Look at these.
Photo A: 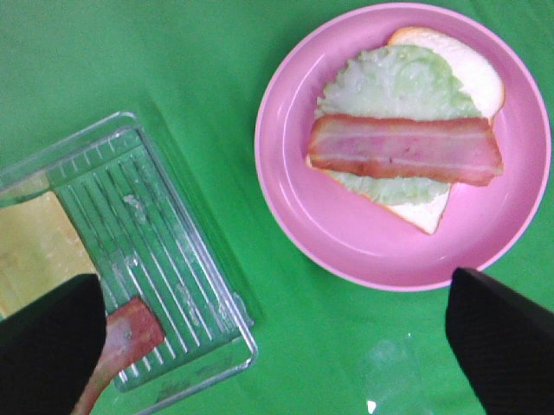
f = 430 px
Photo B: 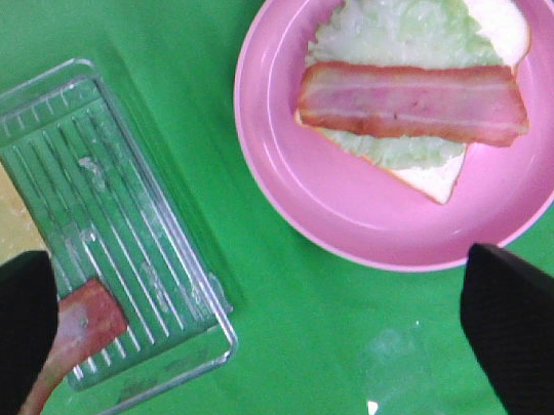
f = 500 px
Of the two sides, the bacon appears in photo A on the right.
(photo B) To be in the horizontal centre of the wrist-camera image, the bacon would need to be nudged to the left.
